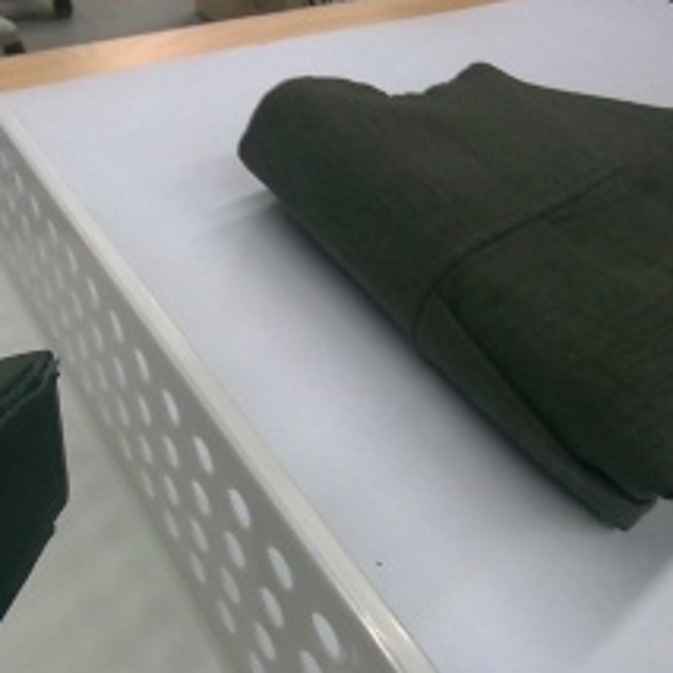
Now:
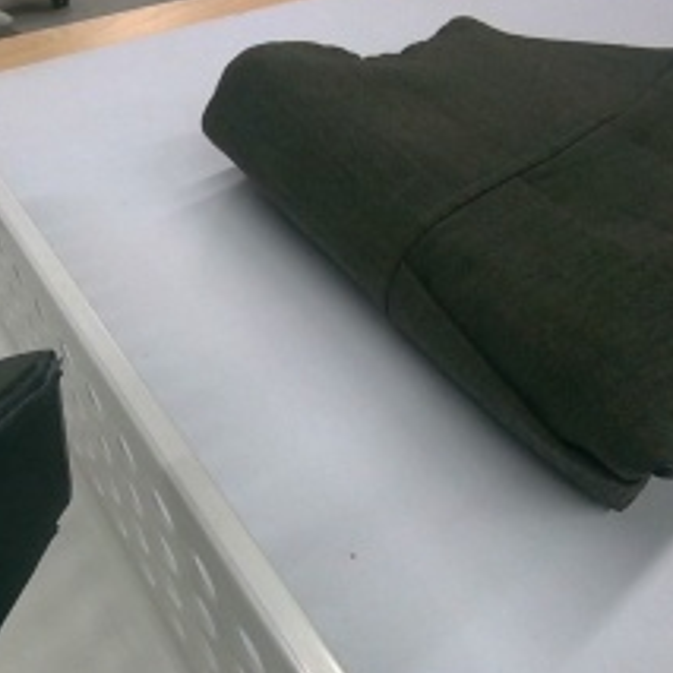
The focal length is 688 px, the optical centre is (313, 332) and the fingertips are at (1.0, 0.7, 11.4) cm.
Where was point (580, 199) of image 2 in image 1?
[598, 243]
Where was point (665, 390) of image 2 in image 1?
out of view
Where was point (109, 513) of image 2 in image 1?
[154, 513]
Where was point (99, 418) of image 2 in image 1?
[172, 422]
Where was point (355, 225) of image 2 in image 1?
[387, 254]
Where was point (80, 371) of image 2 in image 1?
[156, 375]
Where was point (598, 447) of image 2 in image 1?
[614, 468]
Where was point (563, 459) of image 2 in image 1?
[579, 479]
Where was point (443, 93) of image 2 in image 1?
[470, 135]
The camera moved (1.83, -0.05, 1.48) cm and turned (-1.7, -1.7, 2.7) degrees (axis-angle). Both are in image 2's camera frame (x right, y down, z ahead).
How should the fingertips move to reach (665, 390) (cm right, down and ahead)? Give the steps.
In image 1: out of view, so can't triangulate
Depth ≈ 17.7 cm
Right of the camera = (x - centre x) · depth / focal length = (665 - 313) · 17.7 / 688 = 9.1 cm
Down from the camera = (y - centre y) · depth / focal length = (390 - 332) · 17.7 / 688 = 1.5 cm
Offset = (right, down, depth) - fingertips = (9.1, 1.5, 17.7) - (1.0, 0.7, 11.4) = (8.1, 0.8, 6.3) cm
Would closing now pinch that exact spot? no
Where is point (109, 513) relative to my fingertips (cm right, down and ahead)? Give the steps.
In image 1: (154, 513)
Lens distortion: small
With the camera's turn undone = (154, 513) rotated by (1.7, 1.7, -2.7) degrees = (185, 497)
Shift in x = 185 - 109 = 76 px
Pixels from centre = 185 - 313 = -128 px
Depth = (focal length · move right - pixels from centre · move ahead) / shift = (688 · 1.83 - (-128) · 1.48) / 76 = (1259.04 - (-189.44)) / 76 = 1448.48 / 76 = 19.1 cm
Right of the camera = (x - centre x) · depth / focal length = (109 - 313) · 19.1 / 688 = -5.7 cm
Down from the camera = (y - centre y) · depth / focal length = (513 - 332) · 19.1 / 688 = 5.0 cm
Offset = (right, down, depth) - fingertips = (-5.7, 5.0, 19.1) - (1.0, 0.7, 11.4) = (-6.7, 4.3, 7.7) cm
Would closing now pinch that exact spot? no
